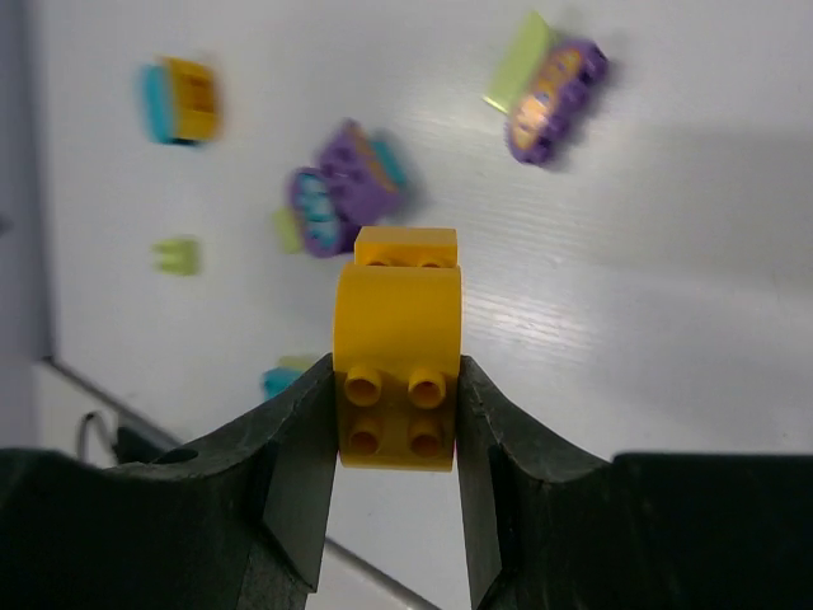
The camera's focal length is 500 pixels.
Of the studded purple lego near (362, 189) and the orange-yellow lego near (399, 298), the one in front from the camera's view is the orange-yellow lego.
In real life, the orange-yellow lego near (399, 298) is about 7.4 centimeters long.
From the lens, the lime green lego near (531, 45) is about 23.7 centimeters away.
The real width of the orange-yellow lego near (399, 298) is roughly 3.3 centimeters.
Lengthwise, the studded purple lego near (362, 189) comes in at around 5.6 centimeters.
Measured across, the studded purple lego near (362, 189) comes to 3.7 centimeters.
